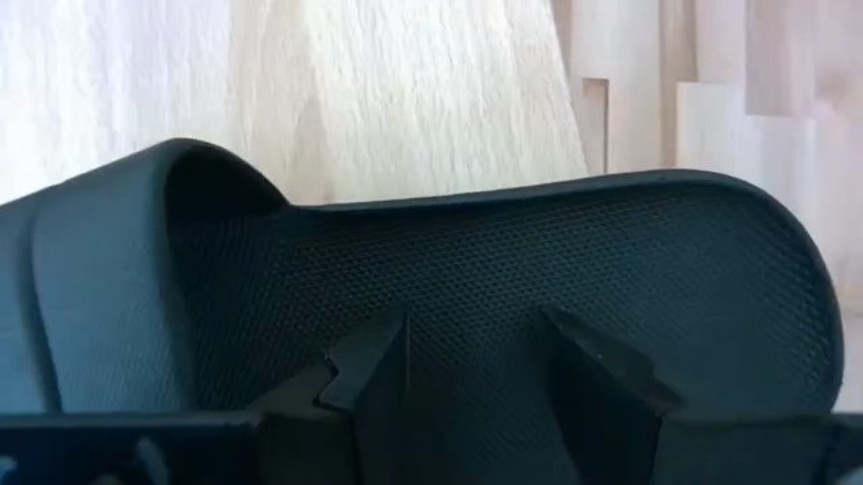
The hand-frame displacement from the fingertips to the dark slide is seven centimetres left, two centimetres up and two centimetres back.
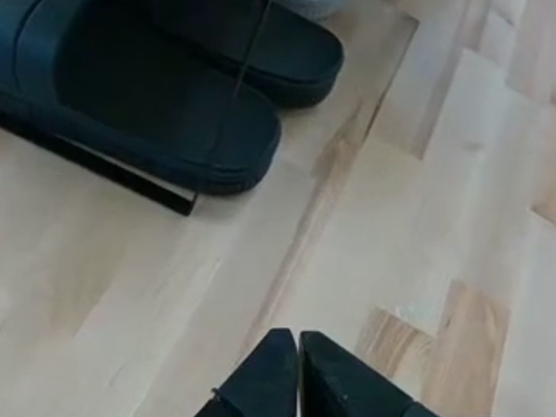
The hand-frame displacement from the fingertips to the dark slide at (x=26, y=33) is twelve centimetres left, seven centimetres up and twenty centimetres forward.
